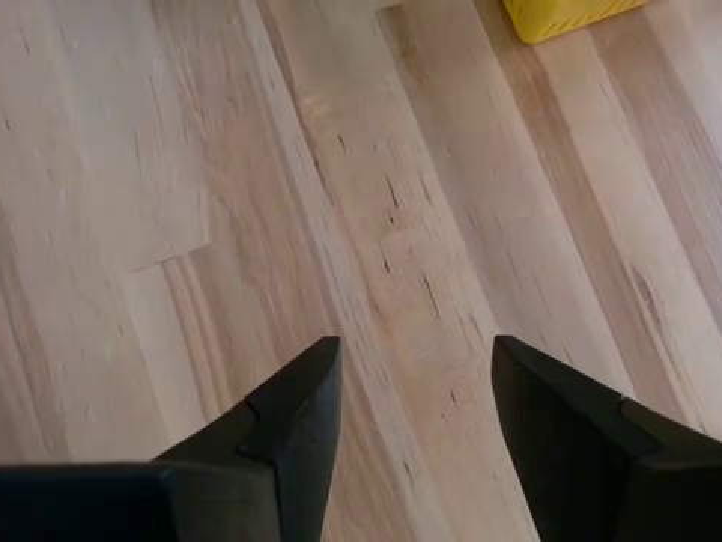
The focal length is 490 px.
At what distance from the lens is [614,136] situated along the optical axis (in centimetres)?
20.4

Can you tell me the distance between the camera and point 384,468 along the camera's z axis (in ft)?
0.611

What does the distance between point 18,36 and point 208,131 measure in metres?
0.088

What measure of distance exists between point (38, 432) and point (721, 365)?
270 mm

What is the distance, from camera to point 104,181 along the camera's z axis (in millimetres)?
198

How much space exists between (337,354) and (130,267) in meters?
0.130

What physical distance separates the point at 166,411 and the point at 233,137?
111 millimetres

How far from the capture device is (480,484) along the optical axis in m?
0.186

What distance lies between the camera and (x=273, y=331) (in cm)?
19.2

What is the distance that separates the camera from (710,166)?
20.3 centimetres

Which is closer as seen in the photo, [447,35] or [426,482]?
[426,482]

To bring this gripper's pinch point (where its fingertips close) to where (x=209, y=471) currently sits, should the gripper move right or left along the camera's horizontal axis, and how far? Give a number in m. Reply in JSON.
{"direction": "left", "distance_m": 0.028}

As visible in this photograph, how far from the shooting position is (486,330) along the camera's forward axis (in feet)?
0.634

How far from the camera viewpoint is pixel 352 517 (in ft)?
0.603

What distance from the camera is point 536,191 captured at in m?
0.201

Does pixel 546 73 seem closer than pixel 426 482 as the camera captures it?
No

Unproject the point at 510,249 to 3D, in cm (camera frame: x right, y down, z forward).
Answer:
(6.1, -0.9, 19.8)

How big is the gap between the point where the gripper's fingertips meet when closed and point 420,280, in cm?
8.9

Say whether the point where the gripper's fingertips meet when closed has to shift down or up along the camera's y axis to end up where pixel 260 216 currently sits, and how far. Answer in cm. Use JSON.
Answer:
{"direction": "up", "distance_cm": 4.1}

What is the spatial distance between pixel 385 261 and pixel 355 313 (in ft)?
0.080

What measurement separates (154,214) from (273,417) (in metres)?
0.152

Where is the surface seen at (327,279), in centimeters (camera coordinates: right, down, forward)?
(-1.3, 0.3, 19.5)

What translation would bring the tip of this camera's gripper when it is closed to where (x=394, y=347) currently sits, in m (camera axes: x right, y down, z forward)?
(-0.001, 0.011, 0.083)

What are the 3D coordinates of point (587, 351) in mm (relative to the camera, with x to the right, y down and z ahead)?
(91, 32, 193)

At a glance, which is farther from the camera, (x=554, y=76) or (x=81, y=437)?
(x=554, y=76)
